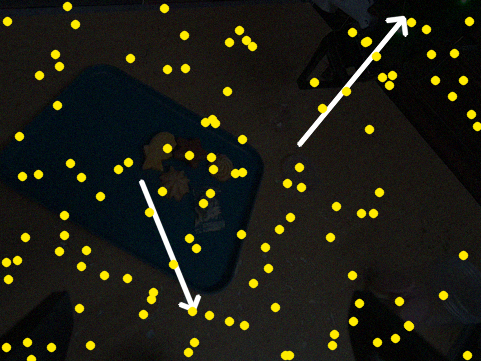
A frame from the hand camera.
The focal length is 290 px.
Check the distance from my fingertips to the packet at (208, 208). 0.289 meters
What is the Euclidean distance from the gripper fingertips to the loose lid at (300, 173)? 0.424 meters
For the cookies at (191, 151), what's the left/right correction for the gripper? left 0.019 meters
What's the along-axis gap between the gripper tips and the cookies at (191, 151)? 0.304 meters
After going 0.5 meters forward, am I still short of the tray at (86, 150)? no
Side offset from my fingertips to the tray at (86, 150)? left 0.158 meters
